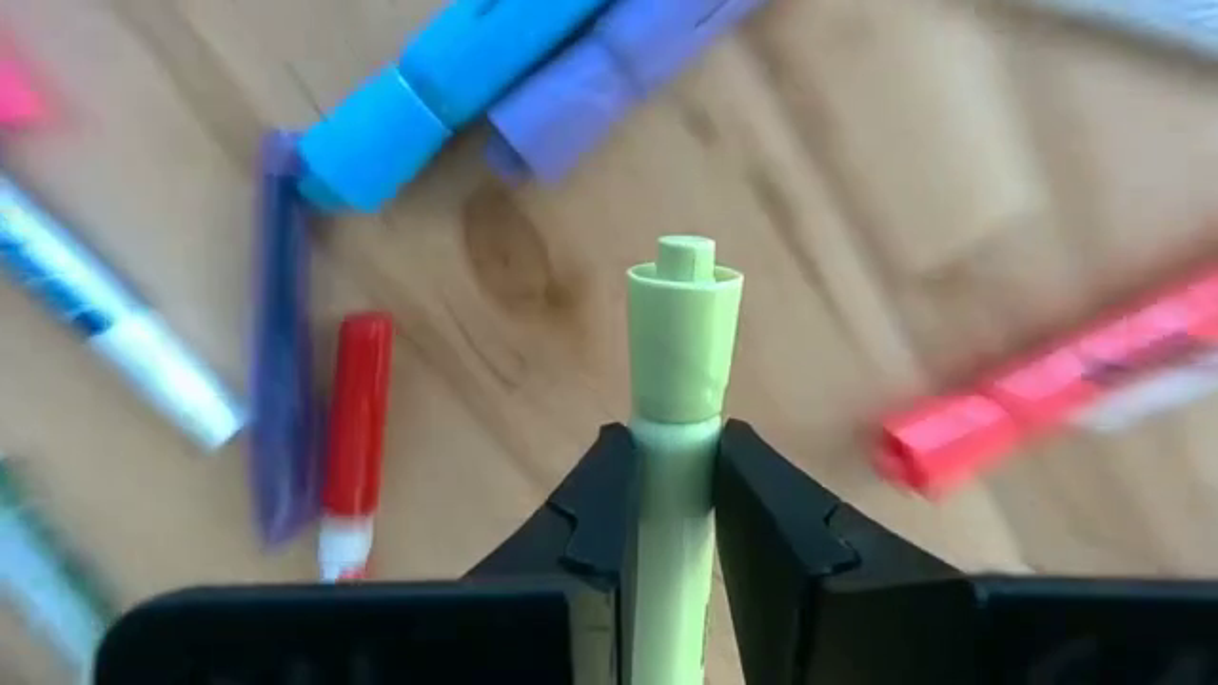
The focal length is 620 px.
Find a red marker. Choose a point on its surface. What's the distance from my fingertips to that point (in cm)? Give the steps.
Where the fingertips would meet: at (681, 448), depth ≈ 10.9 cm
Red marker: at (366, 335), depth ≈ 13.0 cm
Forward = object depth − fingertip depth = 13.0 − 10.9 = 2.1 cm
Right of the fingertips ≈ -6.4 cm
Down from the fingertips ≈ -2.0 cm
Straight-line distance = √(forward² + right² + down²) = √(2.1² + (-6.4)² + (-2.0)²) = 7.0 cm
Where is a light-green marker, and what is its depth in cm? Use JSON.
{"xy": [687, 292], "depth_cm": 9.1}
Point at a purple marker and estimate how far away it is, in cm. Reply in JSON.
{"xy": [560, 111], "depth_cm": 11.3}
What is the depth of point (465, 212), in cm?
13.0
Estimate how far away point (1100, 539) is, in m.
0.172
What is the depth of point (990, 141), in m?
0.139
